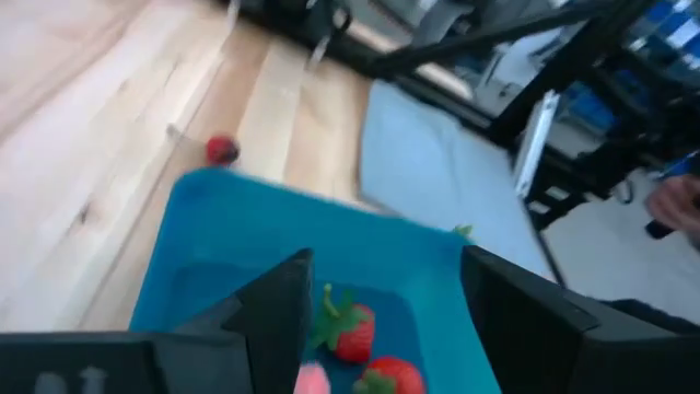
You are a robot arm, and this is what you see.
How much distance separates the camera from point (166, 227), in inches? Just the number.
5.8

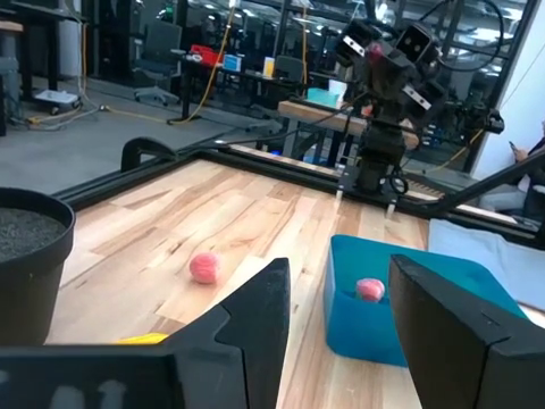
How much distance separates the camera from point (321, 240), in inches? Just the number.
21.7

